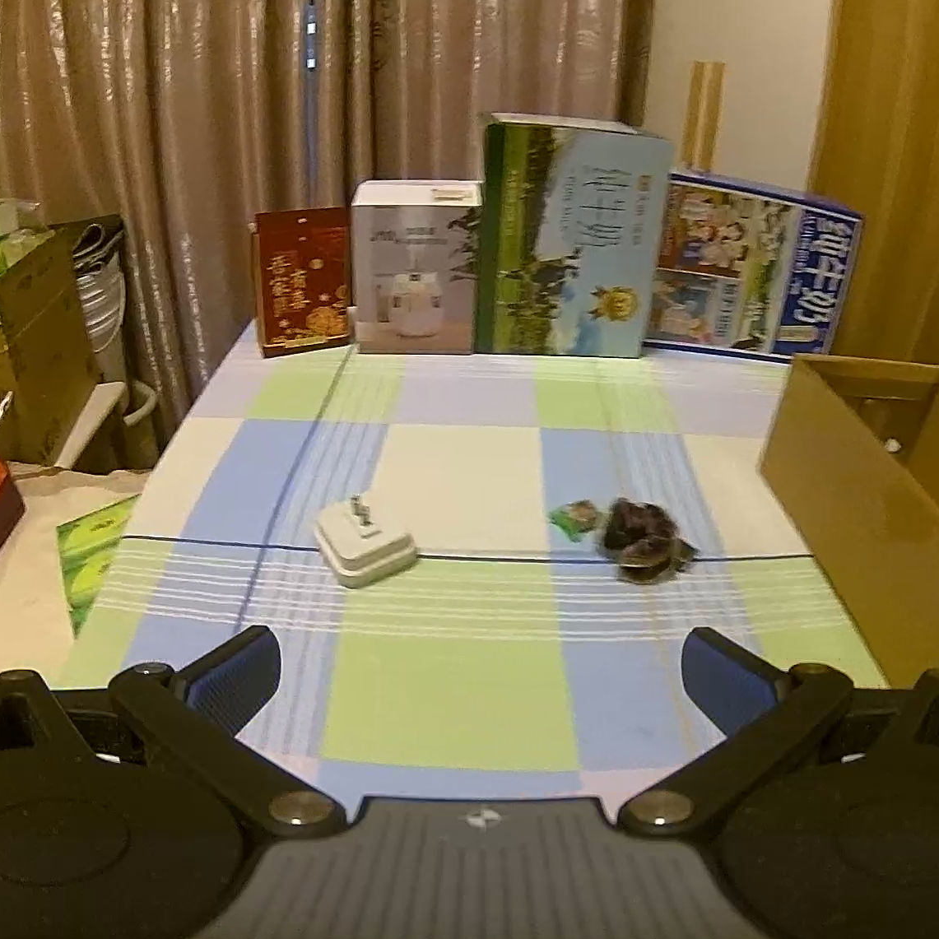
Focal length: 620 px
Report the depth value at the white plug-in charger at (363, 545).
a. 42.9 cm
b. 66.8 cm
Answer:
a. 42.9 cm
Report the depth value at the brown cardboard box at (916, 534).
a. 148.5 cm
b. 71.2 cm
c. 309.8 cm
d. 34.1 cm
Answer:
d. 34.1 cm
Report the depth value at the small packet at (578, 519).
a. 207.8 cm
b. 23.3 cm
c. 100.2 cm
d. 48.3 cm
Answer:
d. 48.3 cm
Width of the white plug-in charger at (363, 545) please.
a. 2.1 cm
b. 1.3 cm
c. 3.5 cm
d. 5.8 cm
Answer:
d. 5.8 cm
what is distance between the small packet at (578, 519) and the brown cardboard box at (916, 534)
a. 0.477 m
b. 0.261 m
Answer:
b. 0.261 m
